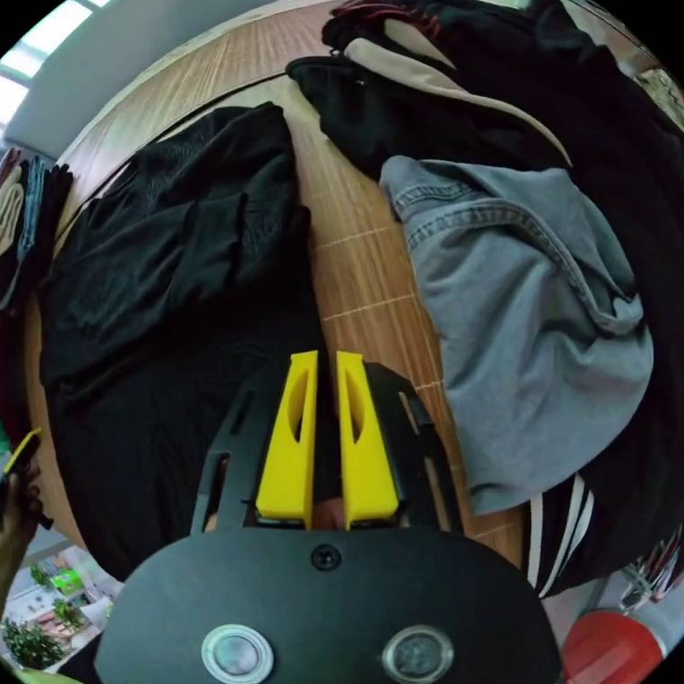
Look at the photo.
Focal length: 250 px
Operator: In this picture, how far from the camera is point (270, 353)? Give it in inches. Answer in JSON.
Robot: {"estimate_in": 6.2}
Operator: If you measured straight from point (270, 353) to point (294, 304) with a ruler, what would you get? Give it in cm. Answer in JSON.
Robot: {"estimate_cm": 3.5}
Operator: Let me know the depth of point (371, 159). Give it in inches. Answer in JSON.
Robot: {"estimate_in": 5.9}
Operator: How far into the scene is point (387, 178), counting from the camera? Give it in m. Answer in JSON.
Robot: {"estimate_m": 0.136}
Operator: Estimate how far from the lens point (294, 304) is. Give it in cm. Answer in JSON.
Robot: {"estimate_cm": 15.9}
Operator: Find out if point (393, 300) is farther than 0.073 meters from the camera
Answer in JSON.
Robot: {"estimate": true}
